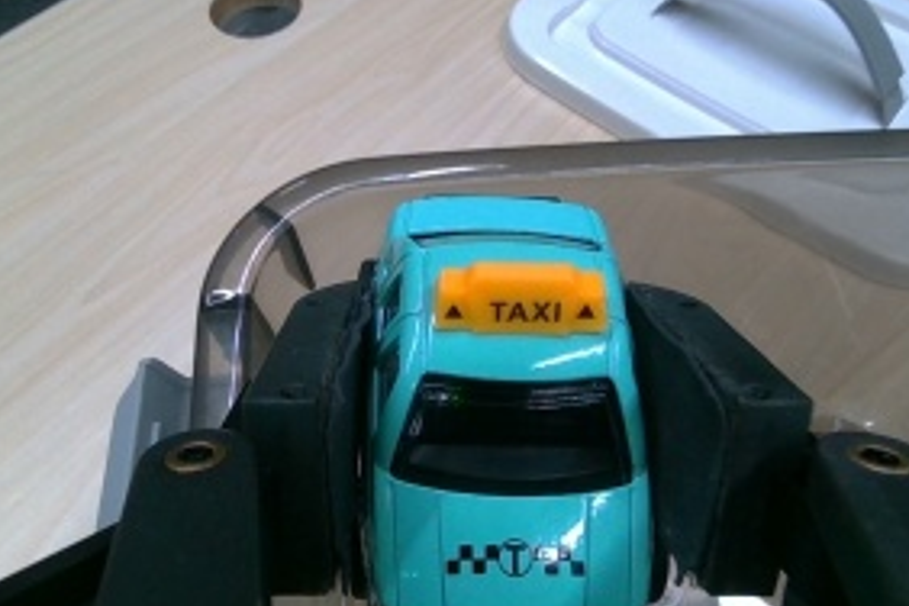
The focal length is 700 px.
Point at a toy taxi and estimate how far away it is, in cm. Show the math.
Pixel: (504, 465)
Endpoints: (372, 428), (643, 428)
Span in the image = 643 - 372 = 271 px
True span ~ 3.3 cm
Depth = focal length * true span / span in the image = 700 * 3.3 / 271 = 8.5 cm
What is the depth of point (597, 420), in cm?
8.6
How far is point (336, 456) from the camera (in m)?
0.077
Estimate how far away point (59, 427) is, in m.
0.259
